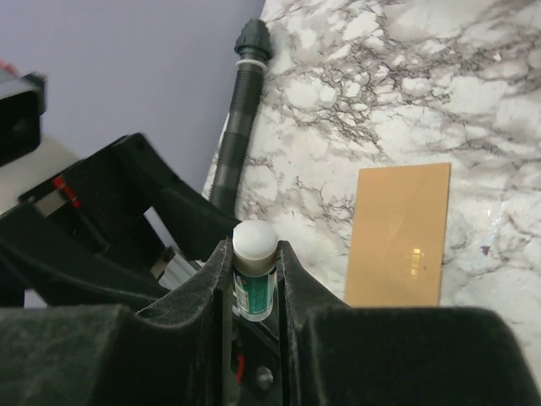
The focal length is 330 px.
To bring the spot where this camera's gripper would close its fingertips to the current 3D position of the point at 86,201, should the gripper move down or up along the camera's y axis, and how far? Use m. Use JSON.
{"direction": "up", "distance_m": 0.022}

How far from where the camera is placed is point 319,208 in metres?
0.46

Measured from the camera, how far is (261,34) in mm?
569

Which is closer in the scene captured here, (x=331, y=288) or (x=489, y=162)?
(x=489, y=162)

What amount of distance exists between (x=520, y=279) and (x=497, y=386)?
0.33m

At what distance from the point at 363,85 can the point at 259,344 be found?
39.5 centimetres

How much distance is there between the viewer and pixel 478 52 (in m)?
0.35

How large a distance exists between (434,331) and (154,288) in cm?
15.5

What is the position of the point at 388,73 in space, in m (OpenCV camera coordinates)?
(0.149, -0.170, 0.425)

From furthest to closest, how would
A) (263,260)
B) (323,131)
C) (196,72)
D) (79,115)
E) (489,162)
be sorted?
1. (196,72)
2. (79,115)
3. (323,131)
4. (489,162)
5. (263,260)

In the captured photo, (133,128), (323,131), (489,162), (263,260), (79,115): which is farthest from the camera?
(133,128)

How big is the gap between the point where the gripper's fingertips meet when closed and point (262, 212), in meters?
0.40

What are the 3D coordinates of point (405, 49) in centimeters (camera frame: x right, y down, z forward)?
(16.6, -19.6, 41.3)

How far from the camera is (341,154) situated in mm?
455

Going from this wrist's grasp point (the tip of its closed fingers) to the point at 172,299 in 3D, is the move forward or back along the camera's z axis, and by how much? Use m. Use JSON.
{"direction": "back", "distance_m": 0.065}

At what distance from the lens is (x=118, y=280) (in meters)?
0.16

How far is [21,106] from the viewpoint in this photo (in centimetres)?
16.5

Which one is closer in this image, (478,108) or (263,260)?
(263,260)

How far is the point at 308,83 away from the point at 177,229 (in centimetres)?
38.2

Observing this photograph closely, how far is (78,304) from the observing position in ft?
0.55

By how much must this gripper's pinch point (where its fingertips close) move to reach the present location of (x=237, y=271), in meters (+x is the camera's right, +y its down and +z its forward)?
(-0.006, 0.002, -0.043)

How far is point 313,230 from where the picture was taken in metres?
0.46

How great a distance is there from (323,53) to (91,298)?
18.97 inches

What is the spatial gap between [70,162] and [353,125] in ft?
1.15

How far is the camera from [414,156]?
37.9 cm

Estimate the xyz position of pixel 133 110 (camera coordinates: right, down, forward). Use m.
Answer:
(-0.259, -0.176, 0.612)
